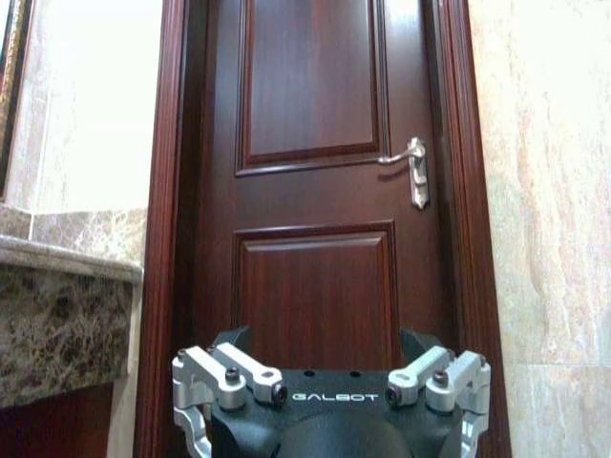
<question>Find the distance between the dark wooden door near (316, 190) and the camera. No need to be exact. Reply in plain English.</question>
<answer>Approximately 0.87 meters.</answer>
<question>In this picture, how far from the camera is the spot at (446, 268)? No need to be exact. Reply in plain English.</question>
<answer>The spot at (446, 268) sits about 0.75 meters away.</answer>
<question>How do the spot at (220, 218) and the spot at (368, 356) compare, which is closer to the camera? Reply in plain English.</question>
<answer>The spot at (368, 356), by the look of it.</answer>
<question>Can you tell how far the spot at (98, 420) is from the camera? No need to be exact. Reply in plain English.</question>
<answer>That's 0.76 meters.</answer>
